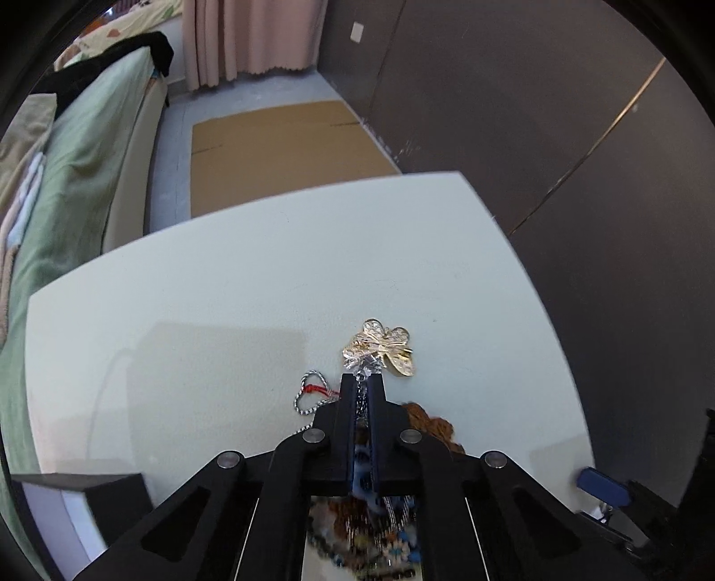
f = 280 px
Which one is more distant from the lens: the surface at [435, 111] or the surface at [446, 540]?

Of the pair the surface at [435, 111] and the surface at [446, 540], the one farther out is the surface at [435, 111].

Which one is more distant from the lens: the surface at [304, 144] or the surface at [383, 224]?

Of the pair the surface at [304, 144] and the surface at [383, 224], the one farther out is the surface at [304, 144].

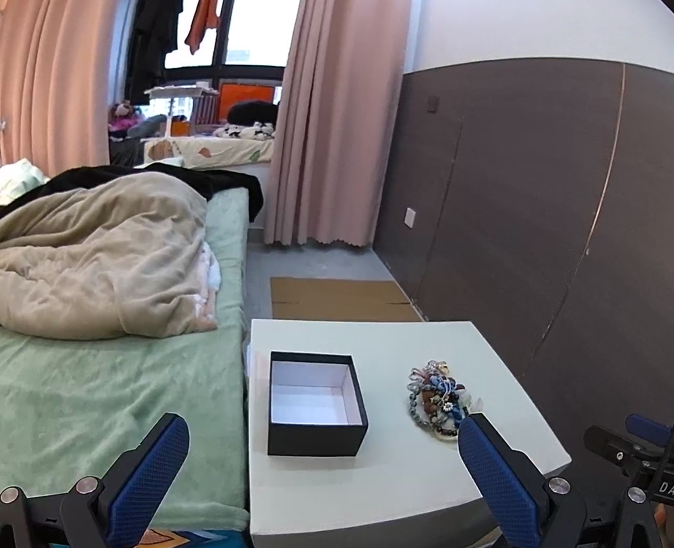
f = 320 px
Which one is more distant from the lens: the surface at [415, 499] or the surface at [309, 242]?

Of the pair the surface at [415, 499] and the surface at [309, 242], the one farther out is the surface at [309, 242].

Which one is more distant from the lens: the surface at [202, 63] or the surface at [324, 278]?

Of the pair the surface at [202, 63] and the surface at [324, 278], the one farther out is the surface at [202, 63].

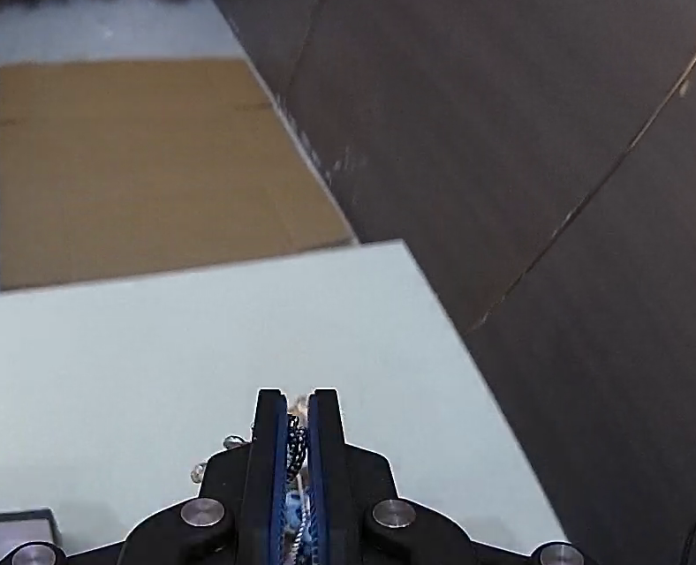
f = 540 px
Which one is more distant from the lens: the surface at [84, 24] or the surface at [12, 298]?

Of the pair the surface at [84, 24] and the surface at [12, 298], the one farther out is the surface at [84, 24].

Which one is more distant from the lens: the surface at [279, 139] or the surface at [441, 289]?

Of the pair the surface at [279, 139] and the surface at [441, 289], the one farther out is the surface at [279, 139].

